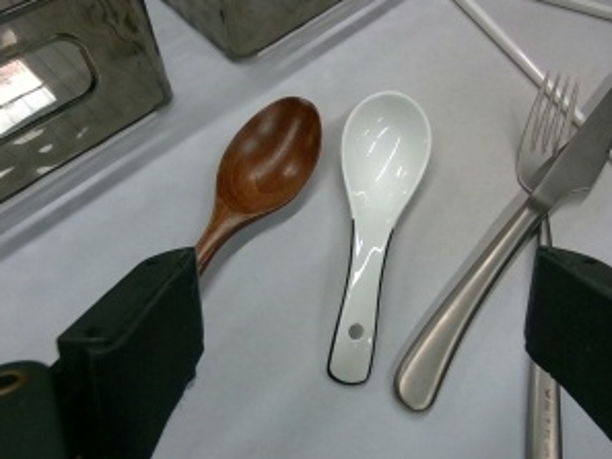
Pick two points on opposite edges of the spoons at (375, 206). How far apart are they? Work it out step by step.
Physical size ≈ 13.6 cm
Edges: (346, 384), (395, 91)
Size in pixels = √((395 - 346)² + (384 - 91)²) = 297 px
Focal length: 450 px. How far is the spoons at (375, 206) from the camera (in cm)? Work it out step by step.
Distance = focal length × physical size / size in pixels = 450 × 13.6 / 297 = 20.6 cm
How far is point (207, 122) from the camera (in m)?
0.23
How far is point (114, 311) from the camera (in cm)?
7.2
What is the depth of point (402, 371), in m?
0.18
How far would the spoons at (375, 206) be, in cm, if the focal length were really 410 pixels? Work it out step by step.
Distance = focal length × physical size / size in pixels = 410 × 13.6 / 297 = 18.8 cm
